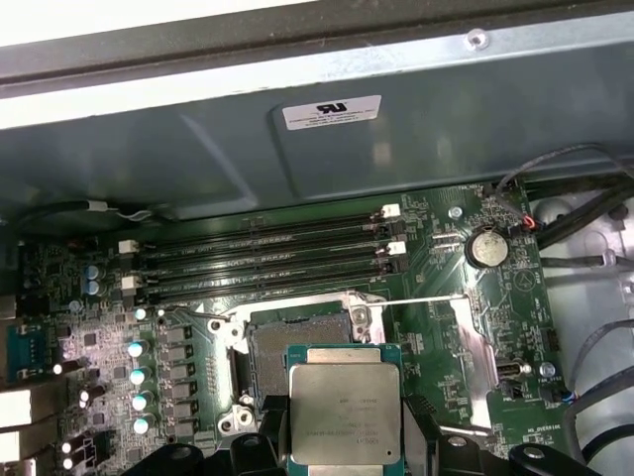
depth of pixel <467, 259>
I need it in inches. Around 8.9 inches.
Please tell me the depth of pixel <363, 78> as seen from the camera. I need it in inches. About 3.4 inches from the camera.
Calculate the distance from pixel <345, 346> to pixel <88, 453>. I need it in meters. The distance is about 0.164 meters.
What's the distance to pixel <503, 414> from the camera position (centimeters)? About 21.5 centimeters from the camera.
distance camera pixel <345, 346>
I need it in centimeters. Looks like 15.7 centimeters.
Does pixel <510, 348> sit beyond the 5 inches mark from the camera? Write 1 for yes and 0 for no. 1
